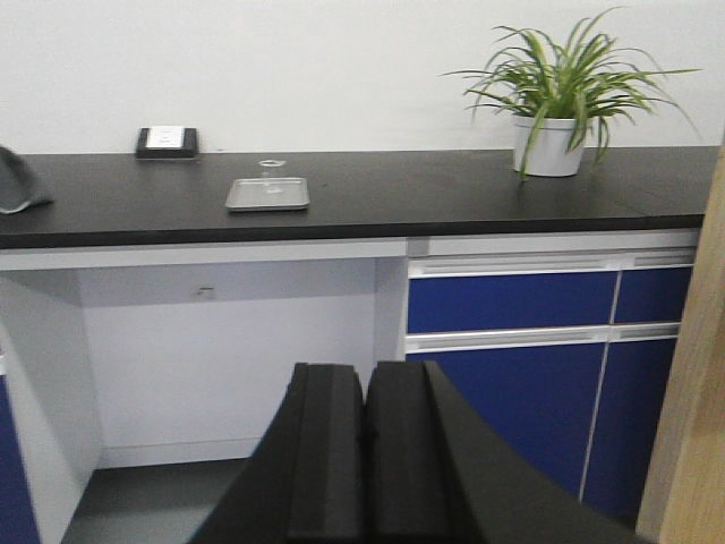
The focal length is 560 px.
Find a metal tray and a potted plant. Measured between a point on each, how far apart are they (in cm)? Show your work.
Metal tray: pixel (257, 193), depth ≈ 109.8 cm
Potted plant: pixel (562, 91), depth ≈ 125.2 cm
Difference in the image plane ≈ 69.2 cm
Depth difference = 125.2 - 109.8 = 15.4 cm
Distance = sqrt(difference in the image plane^2 + depth difference^2) = sqrt(69.2^2 + 15.4^2) = 70.9 cm
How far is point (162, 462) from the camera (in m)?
1.467
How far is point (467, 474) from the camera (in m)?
0.075
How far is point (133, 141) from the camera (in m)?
1.545
